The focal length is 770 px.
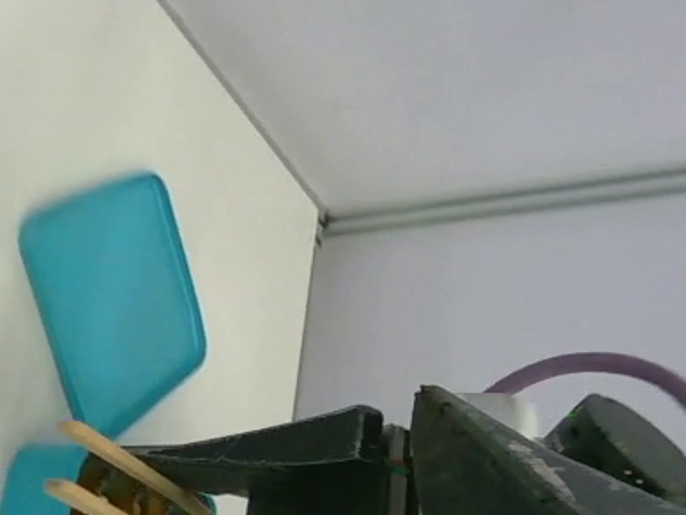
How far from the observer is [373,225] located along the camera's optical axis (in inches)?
41.86

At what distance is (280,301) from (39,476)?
44.5 centimetres

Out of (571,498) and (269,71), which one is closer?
(571,498)

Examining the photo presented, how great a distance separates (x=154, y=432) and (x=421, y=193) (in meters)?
0.517

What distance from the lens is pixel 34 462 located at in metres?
0.478

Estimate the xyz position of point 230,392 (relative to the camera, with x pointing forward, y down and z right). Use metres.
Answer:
(0.763, 0.136, -0.115)

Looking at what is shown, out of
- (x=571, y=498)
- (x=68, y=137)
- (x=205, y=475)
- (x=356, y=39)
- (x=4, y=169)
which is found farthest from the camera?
(x=356, y=39)

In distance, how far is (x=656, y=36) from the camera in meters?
0.767

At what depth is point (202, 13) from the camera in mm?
763

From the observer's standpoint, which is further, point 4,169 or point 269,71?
point 269,71

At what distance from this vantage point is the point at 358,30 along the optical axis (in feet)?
2.548

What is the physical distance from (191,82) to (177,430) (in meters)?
0.341

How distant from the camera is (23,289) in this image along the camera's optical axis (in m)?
0.511

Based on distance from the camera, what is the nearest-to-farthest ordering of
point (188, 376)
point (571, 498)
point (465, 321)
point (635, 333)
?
point (571, 498)
point (188, 376)
point (635, 333)
point (465, 321)

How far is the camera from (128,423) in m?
0.590

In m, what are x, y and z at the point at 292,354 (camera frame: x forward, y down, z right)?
(0.906, 0.116, -0.062)

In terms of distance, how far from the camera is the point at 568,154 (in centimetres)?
92.9

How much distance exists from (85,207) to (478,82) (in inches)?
17.47

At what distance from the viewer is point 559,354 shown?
0.902 meters

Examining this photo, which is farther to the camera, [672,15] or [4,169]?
[672,15]

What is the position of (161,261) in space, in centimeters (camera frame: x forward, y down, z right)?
(66.8, 0.3, -16.2)

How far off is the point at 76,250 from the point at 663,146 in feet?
2.142

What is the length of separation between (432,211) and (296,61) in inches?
12.10
